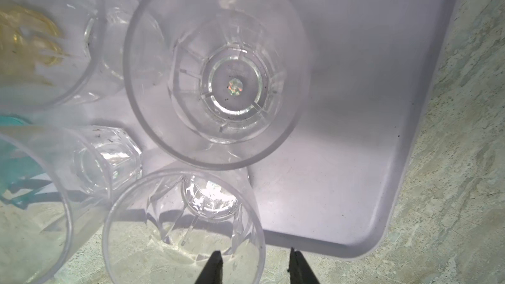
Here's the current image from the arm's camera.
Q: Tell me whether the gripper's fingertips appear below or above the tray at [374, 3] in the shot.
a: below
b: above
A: a
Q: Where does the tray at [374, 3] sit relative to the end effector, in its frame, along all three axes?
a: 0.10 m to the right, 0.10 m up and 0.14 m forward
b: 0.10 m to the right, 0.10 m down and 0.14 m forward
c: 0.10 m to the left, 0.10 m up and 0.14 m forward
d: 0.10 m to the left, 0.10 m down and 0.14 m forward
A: a
